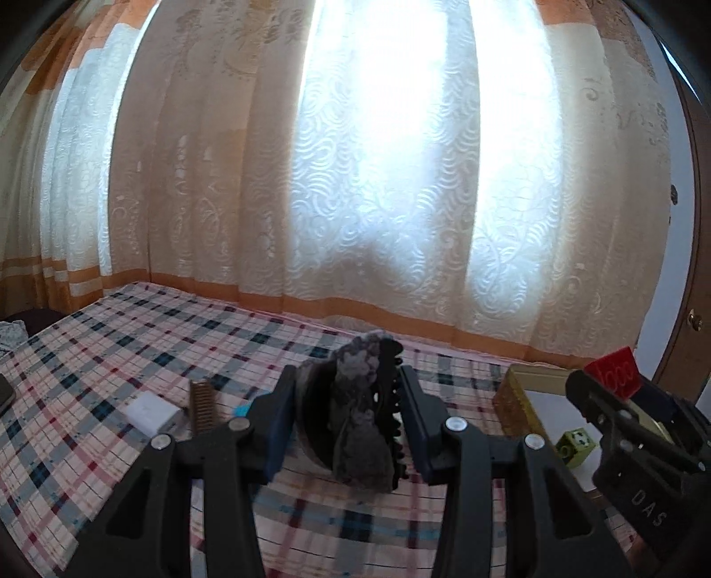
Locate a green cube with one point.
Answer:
(575,444)

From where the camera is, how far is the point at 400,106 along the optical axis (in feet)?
1.010

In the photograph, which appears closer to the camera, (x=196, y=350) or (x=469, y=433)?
(x=469, y=433)

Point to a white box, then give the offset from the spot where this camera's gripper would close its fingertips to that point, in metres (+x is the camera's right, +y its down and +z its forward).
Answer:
(150,413), offset (-0.164, 0.057, 0.040)

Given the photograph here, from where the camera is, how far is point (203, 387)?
227mm

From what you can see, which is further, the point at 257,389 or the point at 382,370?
the point at 257,389

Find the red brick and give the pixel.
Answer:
(615, 371)

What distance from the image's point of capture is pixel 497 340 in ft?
1.285

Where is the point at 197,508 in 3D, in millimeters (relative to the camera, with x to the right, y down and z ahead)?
(-105, 142, 127)

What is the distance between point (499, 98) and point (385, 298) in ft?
1.165

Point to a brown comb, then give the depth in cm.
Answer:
(202, 405), 20.7 cm

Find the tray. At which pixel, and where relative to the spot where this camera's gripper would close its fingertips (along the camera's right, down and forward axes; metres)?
[517, 395], offset (0.180, 0.061, 0.104)

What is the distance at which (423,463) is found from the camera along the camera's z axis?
2.69 inches

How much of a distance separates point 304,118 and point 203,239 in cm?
25.8

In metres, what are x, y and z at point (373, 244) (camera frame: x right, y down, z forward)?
(0.039, -0.090, 0.405)

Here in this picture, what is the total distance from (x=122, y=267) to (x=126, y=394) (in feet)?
1.288

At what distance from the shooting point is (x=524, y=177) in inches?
11.24

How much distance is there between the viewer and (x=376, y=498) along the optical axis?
0.544 ft

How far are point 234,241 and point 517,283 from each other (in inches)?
17.44

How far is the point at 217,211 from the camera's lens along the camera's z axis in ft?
1.269

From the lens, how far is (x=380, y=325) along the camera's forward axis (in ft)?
1.413

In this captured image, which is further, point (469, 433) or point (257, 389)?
point (257, 389)
